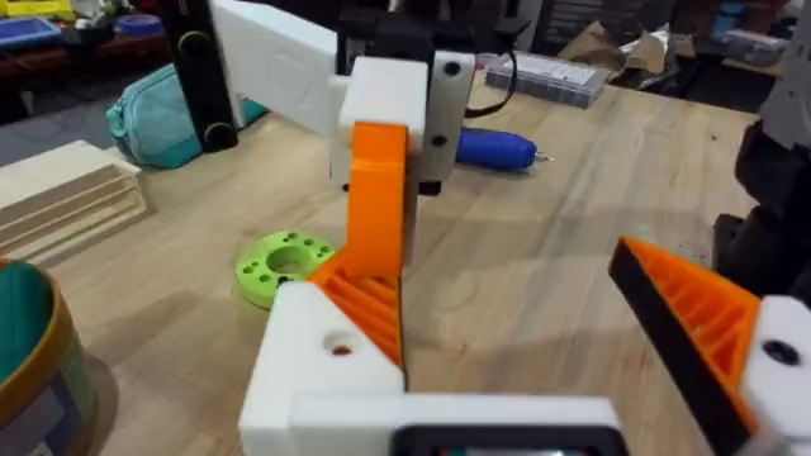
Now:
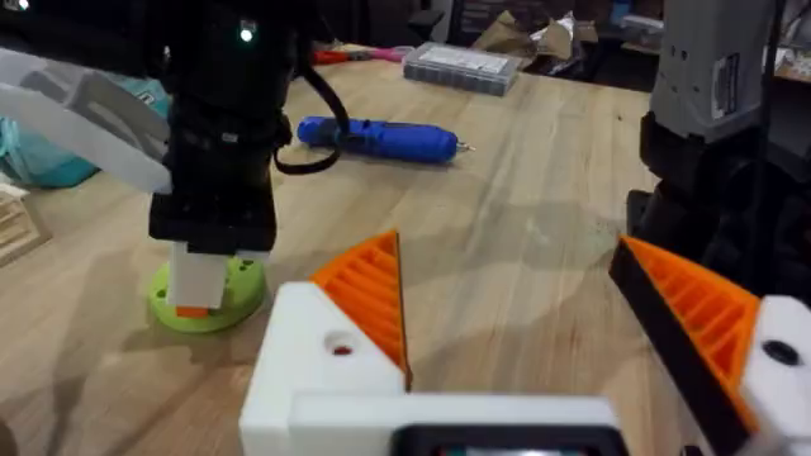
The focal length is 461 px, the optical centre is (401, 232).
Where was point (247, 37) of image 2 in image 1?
moved
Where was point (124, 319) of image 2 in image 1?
[214, 290]
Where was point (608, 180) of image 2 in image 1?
[696, 201]
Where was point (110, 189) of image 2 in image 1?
[208, 172]
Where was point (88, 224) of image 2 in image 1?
[187, 203]
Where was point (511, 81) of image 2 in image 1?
[596, 93]
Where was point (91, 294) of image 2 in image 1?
[187, 265]
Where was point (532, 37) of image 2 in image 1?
[622, 49]
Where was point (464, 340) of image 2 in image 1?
[528, 347]
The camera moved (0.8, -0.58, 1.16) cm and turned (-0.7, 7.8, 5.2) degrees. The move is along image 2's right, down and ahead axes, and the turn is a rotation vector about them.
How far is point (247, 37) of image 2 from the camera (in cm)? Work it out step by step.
Match in image 1: it moved, so can't triangulate
Estimated depth: about 22.0 cm
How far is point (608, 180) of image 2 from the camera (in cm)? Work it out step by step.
Match in image 1: (696, 201)
Lens distortion: small
With the camera's turn undone = (696, 201) rotated by (0.7, -7.8, -5.2) degrees = (611, 176)
Disparity in y = 176 - 180 = -4 px, too small to triangulate
Estimated depth: about 59.7 cm
